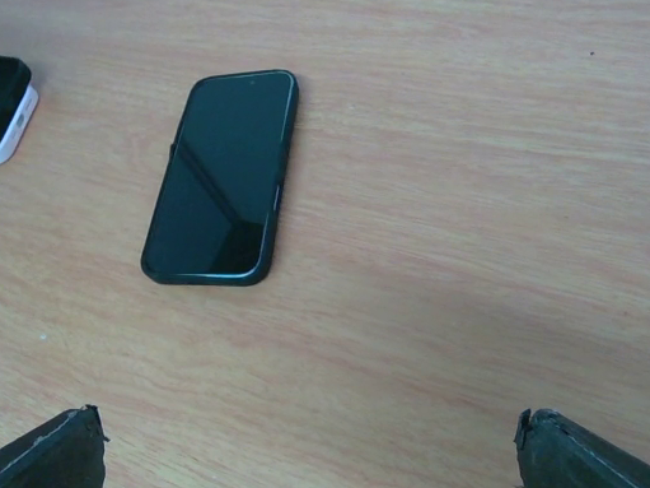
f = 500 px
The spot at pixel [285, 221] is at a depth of 28.5 cm.
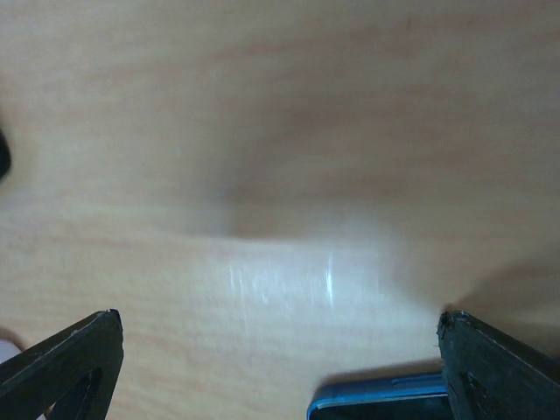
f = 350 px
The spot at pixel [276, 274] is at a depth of 11.4 cm.
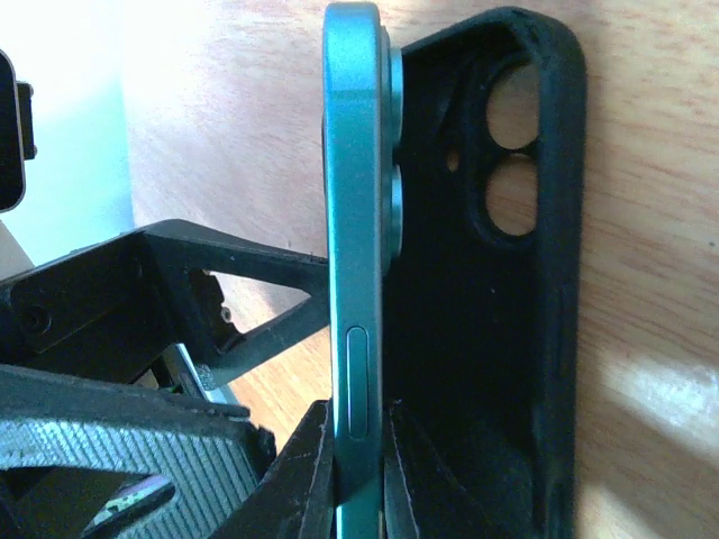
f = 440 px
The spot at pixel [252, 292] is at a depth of 22.6 cm.
